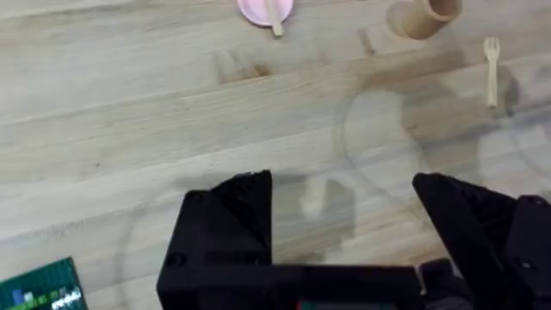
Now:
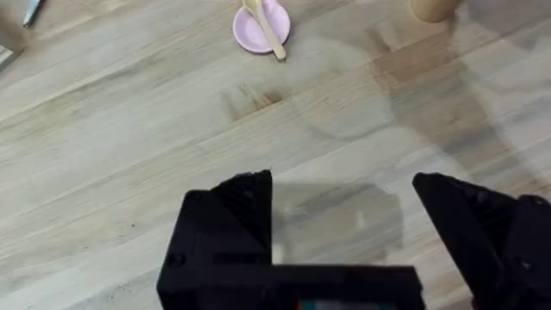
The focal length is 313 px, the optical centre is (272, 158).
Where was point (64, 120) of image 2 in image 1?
[39, 41]
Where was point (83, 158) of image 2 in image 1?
[55, 85]
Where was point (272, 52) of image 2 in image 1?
[270, 27]
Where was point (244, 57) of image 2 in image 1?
[243, 25]
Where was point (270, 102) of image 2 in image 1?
[258, 75]
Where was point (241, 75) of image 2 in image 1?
[235, 41]
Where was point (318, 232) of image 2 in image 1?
[279, 203]
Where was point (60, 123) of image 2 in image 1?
[34, 44]
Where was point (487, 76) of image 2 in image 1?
[449, 96]
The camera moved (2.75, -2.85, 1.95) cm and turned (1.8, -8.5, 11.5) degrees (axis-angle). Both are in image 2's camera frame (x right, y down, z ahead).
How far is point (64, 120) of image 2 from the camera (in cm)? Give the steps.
Match in image 1: (39, 41)
Lens distortion: small
Corrected for the turn = (39, 41) rotated by (-1.8, 8.5, -11.5) degrees = (91, 102)
Parallax in x = 91 - 64 = 27 px
Pixels from centre = 91 - 272 = -181 px
Depth = (focal length * move right - pixels from centre * move ahead) / parallax = (313 * 2.75 - (-181) * 1.95) / 27 = (860.75 - (-352.95)) / 27 = 1213.7 / 27 = 45.0 cm
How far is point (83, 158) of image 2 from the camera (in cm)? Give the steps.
Match in image 1: (55, 85)
Lens distortion: small
Corrected for the turn = (55, 85) rotated by (-1.8, 8.5, -11.5) degrees = (110, 137)
Parallax in x = 110 - 83 = 27 px
Pixels from centre = 110 - 272 = -162 px
Depth = (focal length * move right - pixels from centre * move ahead) / parallax = (313 * 2.75 - (-162) * 1.95) / 27 = (860.75 - (-315.9)) / 27 = 1176.65 / 27 = 43.6 cm
